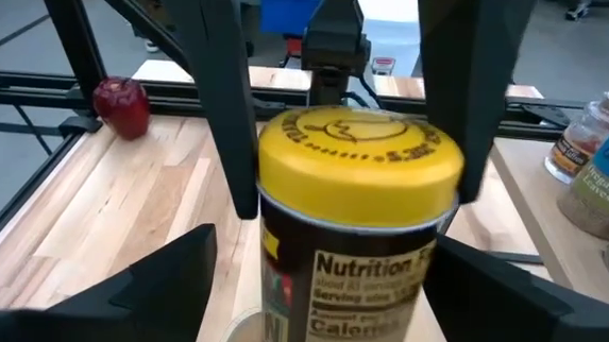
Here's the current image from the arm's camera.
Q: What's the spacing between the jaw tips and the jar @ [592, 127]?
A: 23.2 centimeters
